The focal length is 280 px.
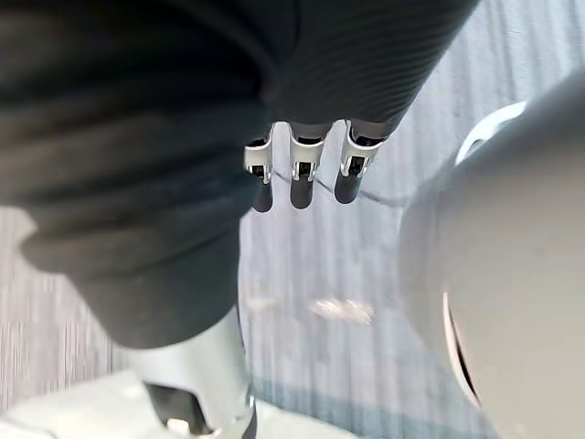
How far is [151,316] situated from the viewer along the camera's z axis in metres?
0.06

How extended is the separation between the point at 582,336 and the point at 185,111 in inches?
4.36

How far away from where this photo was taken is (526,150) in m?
0.09

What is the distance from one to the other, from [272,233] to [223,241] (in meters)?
0.68

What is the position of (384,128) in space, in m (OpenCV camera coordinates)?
(0.041, -0.043, 0.114)

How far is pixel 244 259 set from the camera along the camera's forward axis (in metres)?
0.79

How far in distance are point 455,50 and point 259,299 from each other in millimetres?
692

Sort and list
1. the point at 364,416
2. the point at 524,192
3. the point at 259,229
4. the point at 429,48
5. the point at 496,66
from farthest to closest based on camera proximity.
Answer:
1. the point at 259,229
2. the point at 364,416
3. the point at 496,66
4. the point at 524,192
5. the point at 429,48

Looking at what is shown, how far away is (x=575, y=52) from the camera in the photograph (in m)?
0.41

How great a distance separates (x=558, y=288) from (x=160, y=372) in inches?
4.34

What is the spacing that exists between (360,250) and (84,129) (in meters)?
0.60

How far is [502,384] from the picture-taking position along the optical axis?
99 mm

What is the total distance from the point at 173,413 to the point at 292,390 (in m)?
0.71

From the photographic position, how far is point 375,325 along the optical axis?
0.58 meters

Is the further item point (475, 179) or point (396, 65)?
point (475, 179)

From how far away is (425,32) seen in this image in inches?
2.39

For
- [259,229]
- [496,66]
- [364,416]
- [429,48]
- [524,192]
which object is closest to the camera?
[429,48]

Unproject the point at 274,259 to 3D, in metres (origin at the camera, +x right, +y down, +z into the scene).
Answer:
(-0.028, 0.073, 0.733)

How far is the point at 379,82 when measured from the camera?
2.86 inches

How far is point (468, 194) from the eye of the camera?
0.361 ft

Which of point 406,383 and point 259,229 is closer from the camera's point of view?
point 406,383

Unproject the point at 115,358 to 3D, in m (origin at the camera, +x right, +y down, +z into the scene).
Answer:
(-0.694, 0.517, 1.135)

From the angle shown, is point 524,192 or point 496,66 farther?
point 496,66
